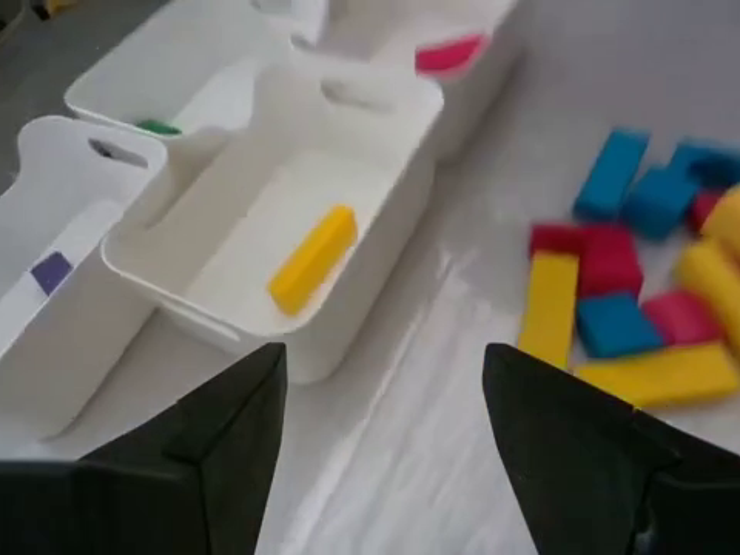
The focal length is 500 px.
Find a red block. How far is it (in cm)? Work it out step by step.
Position in the image: (679, 313)
Edges: (664, 294), (698, 342)
Size in the image = √((698 − 664)² + (342 − 294)²) = 59 px
Physical size ≈ 2.9 cm
Distance = focal length × physical size / size in the image = 500 × 2.9 / 59 = 24.6 cm
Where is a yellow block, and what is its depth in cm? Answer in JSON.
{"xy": [544, 336], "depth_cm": 27.4}
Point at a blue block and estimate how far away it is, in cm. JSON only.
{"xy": [617, 164], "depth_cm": 33.0}
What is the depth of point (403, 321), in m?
0.31
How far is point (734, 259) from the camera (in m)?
0.27
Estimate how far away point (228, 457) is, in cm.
7.2
